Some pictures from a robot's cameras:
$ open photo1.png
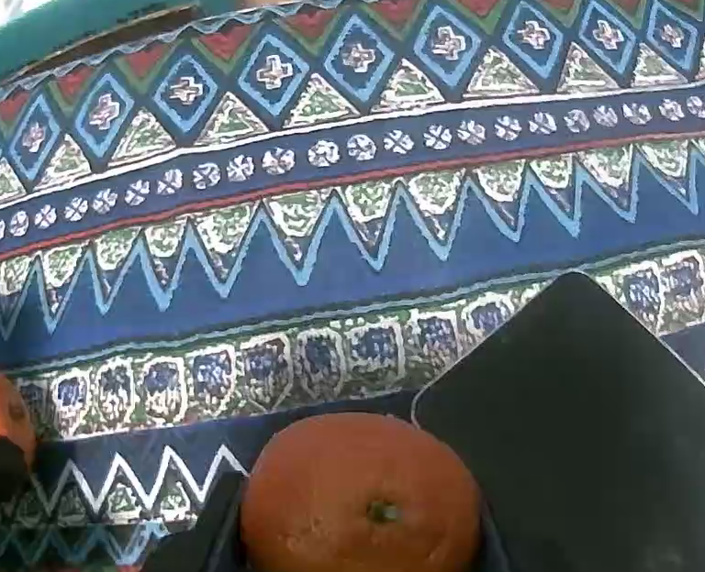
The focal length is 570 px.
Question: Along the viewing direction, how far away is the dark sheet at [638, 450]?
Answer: about 0.139 m

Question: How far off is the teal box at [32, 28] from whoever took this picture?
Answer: about 0.343 m

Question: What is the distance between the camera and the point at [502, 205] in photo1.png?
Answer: about 0.193 m

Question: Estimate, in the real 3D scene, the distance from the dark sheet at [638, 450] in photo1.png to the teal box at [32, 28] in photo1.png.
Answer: about 0.448 m

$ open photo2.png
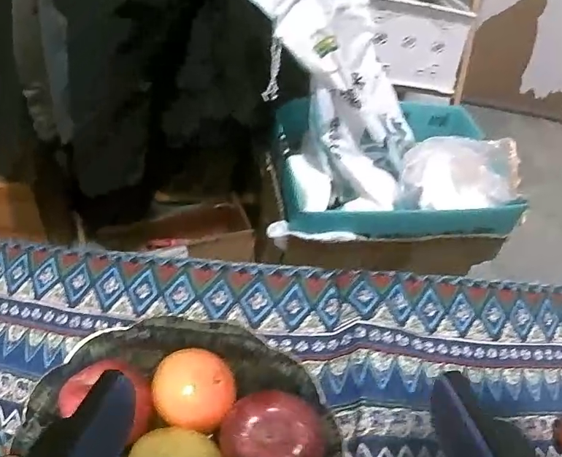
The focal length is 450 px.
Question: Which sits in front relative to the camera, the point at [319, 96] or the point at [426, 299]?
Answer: the point at [426, 299]

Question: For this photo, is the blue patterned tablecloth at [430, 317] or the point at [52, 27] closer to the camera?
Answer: the blue patterned tablecloth at [430, 317]

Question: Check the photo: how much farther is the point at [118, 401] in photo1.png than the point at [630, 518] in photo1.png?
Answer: about 0.043 m

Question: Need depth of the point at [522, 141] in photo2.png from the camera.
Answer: about 1.492 m

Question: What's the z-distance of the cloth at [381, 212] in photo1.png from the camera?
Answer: about 0.197 m

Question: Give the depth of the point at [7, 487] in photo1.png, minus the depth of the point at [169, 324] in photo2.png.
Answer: -0.226 m

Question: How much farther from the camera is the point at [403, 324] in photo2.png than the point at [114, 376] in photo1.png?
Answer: 0.215 m

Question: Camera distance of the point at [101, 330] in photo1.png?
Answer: about 0.185 m

